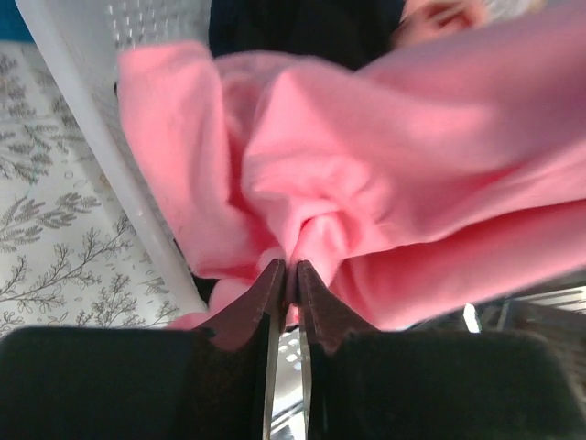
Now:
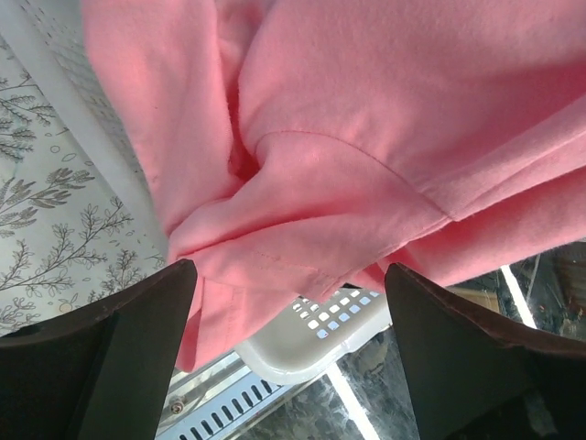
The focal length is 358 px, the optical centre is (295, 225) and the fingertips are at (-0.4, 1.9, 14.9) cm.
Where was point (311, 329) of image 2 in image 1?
[289, 362]
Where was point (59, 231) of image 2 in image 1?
[60, 250]
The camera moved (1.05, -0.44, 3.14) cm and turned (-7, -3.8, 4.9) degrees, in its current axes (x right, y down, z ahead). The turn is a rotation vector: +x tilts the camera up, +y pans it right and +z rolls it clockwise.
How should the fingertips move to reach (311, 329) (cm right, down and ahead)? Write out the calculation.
In image 1: (289, 362)
Lens distortion: small
Corrected for the turn = (289, 362) rotated by (7, 3.8, -4.9) degrees = (322, 313)
Disparity in y = 313 - 329 = -16 px
Pixels from centre = 313 - 225 = 88 px
Depth = (focal length * move down - pixels from centre * move ahead) / disparity = (358 * (-0.44) - 88 * 3.14) / (-16) = (-157.52 - 276.32) / (-16) = -433.84 / (-16) = 27.1 cm
Right of the camera = (x - centre x) * depth / focal length = (311 - 295) * 27.1 / 358 = 1.2 cm
Down from the camera = (y - centre y) * depth / focal length = (329 - 225) * 27.1 / 358 = 7.9 cm
Offset = (right, down, depth) - fingertips = (1.2, 7.9, 27.1) - (-0.4, 1.9, 14.9) = (1.6, 6.0, 12.2) cm
Between the fingers? no
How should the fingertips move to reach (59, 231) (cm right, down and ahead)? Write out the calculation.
In image 1: (60, 250)
Lens distortion: small
Corrected for the turn = (60, 250) rotated by (7, 3.8, -4.9) degrees = (94, 224)
Disparity in x = 94 - 59 = 35 px
Pixels from centre = 94 - 295 = -201 px
Depth = (focal length * move right - pixels from centre * move ahead) / disparity = (358 * 1.05 - (-201) * 3.14) / 35 = (375.9 - (-631.14)) / 35 = 1007.04 / 35 = 28.8 cm
Right of the camera ~ -19.2 cm
Down from the camera ~ 0.5 cm
Offset = (right, down, depth) - fingertips = (-19.2, 0.5, 28.8) - (-0.4, 1.9, 14.9) = (-18.8, -1.4, 13.9) cm
Between the fingers? no
